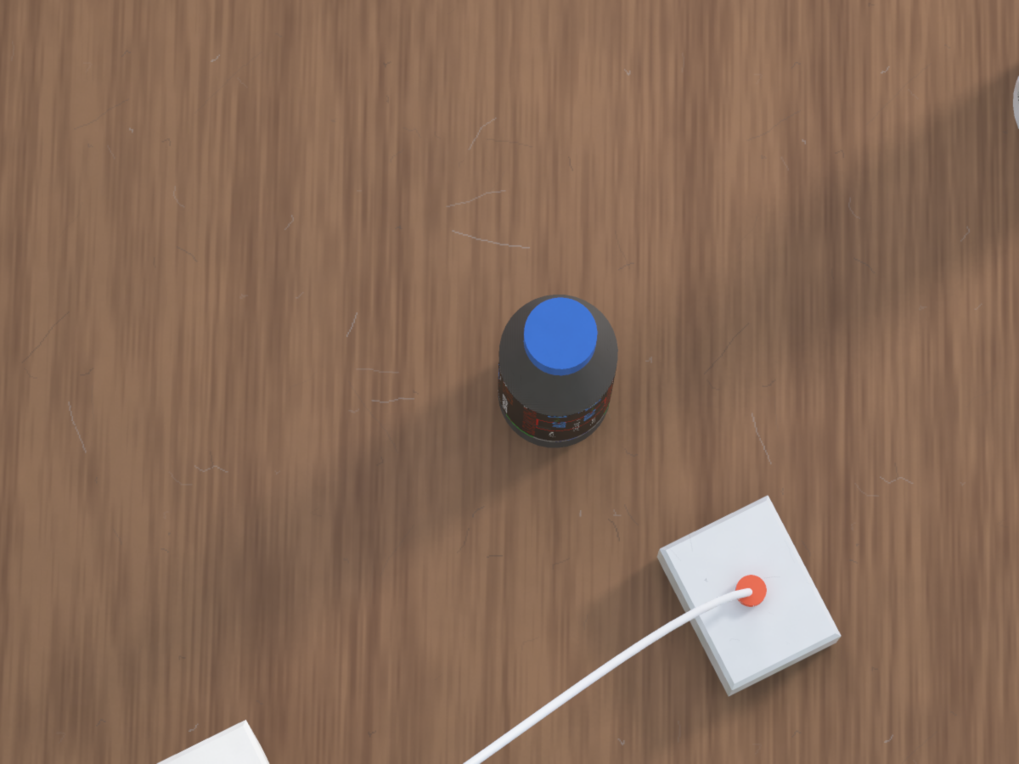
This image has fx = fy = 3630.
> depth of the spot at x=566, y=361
1.48 meters
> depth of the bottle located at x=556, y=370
1.48 meters
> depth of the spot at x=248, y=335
1.61 meters
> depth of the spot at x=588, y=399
1.52 meters
